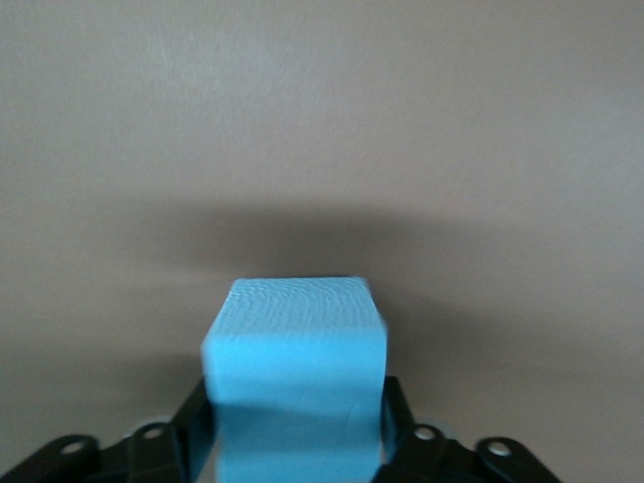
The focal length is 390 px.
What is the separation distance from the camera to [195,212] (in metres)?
0.174

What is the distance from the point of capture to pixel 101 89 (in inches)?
6.27

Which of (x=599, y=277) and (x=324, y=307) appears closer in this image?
(x=324, y=307)

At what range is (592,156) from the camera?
0.186m

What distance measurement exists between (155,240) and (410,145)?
0.404ft

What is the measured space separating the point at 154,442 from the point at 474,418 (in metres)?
0.172

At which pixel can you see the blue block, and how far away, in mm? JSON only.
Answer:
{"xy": [295, 377], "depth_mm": 132}

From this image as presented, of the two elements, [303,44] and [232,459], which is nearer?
[232,459]

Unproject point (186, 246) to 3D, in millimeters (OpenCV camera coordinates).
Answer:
(-63, 0, 177)

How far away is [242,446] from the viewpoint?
0.454ft

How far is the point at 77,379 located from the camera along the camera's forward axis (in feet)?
0.611

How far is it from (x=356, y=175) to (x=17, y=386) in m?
0.189

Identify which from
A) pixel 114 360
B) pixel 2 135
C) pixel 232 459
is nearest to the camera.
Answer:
pixel 232 459

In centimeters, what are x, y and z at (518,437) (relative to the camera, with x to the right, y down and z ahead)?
(10.9, 10.8, 21.9)

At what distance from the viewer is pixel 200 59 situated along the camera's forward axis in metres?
0.161

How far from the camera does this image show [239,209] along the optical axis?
0.176m

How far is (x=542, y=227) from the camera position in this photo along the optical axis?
0.629 ft
